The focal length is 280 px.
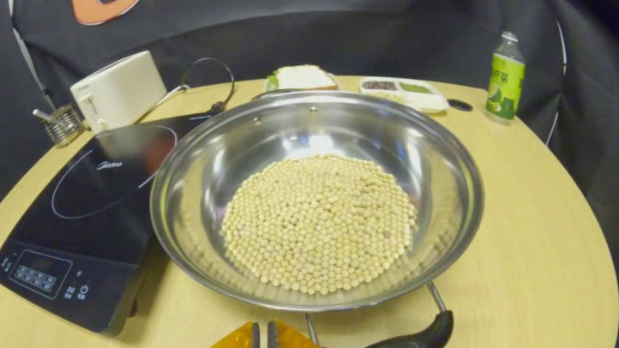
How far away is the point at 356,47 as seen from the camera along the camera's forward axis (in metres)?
0.657

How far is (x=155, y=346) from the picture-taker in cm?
14.7

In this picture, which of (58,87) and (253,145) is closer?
(253,145)

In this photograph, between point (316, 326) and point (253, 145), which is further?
point (253, 145)

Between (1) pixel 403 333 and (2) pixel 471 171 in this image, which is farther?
(2) pixel 471 171

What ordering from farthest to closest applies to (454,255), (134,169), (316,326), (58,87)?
(58,87) → (134,169) → (316,326) → (454,255)

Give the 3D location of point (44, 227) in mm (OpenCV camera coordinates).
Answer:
(-291, 53, 193)

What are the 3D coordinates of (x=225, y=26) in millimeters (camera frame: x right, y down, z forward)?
(-196, -468, 624)

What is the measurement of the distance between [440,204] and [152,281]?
271mm

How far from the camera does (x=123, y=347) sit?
14.0 centimetres

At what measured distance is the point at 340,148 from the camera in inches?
12.41

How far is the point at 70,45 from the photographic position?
0.539 meters

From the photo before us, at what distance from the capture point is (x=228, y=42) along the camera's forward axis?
25.77 inches

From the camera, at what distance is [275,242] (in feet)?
0.730

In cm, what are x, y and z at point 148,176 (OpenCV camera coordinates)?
(-17.0, -0.3, 25.8)

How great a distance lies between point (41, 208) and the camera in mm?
219

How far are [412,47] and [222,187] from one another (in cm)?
66.5

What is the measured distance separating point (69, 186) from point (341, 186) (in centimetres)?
33.8

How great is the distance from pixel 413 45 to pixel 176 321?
0.808 metres

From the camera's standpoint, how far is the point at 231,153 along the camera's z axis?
0.295m

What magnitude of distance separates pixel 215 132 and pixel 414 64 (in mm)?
624

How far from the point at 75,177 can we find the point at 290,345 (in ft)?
1.179

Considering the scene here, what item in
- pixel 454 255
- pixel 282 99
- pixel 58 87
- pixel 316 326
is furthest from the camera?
pixel 58 87
